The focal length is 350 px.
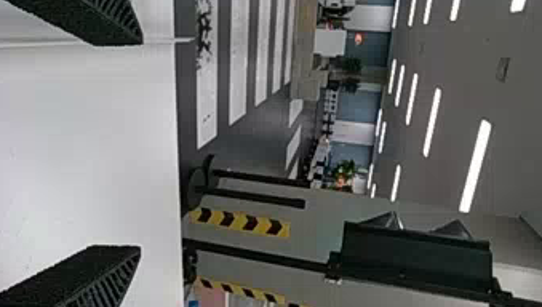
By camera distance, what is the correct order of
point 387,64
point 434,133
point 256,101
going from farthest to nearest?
point 387,64 > point 434,133 > point 256,101

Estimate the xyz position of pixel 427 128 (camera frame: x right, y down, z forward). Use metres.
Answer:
(2.963, -0.472, 6.526)

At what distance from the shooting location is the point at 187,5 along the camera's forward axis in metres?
2.287

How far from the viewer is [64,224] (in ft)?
1.548

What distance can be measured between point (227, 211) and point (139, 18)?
231.1 centimetres

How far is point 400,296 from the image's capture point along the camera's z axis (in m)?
2.566

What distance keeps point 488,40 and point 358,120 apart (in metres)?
11.845

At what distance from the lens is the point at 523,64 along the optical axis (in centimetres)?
325.8

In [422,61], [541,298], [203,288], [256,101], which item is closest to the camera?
[541,298]

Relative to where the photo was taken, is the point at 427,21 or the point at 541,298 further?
the point at 427,21

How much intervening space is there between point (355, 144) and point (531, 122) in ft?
43.682

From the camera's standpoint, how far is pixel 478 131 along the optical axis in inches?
163.61

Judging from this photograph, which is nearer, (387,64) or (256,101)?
(256,101)

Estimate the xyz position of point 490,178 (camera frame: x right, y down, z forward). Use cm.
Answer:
(233.0, 26.3, 366.5)

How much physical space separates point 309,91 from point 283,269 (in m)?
4.672

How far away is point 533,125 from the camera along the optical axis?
296.8 centimetres

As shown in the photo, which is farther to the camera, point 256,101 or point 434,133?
point 434,133

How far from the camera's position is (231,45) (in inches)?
125.67

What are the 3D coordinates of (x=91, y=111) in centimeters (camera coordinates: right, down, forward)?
(-25.6, -6.1, 49.3)

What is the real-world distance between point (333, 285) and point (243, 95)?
2.125 m

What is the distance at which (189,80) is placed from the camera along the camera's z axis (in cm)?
247.7

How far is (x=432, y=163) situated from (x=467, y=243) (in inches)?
180.99

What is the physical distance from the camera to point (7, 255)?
1.294 feet
